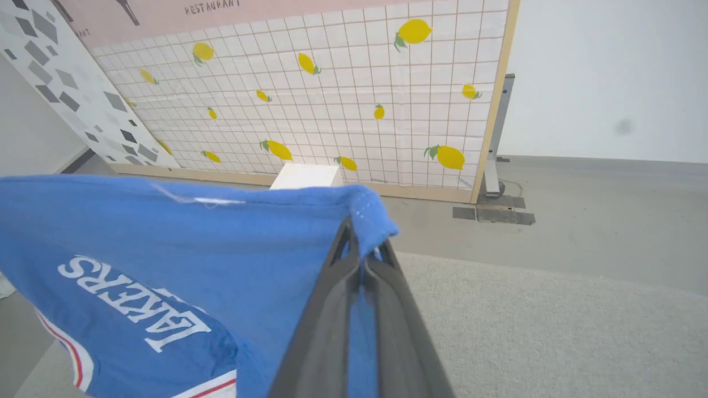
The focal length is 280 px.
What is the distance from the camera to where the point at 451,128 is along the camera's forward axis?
0.760 m

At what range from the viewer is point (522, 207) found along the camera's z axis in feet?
2.866

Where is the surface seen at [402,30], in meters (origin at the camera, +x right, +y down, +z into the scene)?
(0.107, -0.372, 0.616)

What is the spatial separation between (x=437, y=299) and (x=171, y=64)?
976 mm

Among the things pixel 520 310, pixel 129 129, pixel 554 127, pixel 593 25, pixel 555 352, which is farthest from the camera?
pixel 129 129

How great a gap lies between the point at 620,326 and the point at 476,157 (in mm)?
541

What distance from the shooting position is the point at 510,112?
0.793 meters

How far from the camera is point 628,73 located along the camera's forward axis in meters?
0.641

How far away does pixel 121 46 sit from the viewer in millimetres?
833

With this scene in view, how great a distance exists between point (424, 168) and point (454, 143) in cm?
13.0

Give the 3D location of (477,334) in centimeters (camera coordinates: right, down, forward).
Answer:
(16.0, 17.6, 36.5)

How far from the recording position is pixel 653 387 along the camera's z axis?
293 mm

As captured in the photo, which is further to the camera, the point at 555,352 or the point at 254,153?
the point at 254,153

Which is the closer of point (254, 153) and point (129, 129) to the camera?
point (254, 153)

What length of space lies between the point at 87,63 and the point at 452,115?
1213mm

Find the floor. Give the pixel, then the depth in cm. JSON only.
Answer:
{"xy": [585, 209], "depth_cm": 83.7}

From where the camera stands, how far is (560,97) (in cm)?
72.9

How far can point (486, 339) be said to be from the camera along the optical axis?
1.177 ft
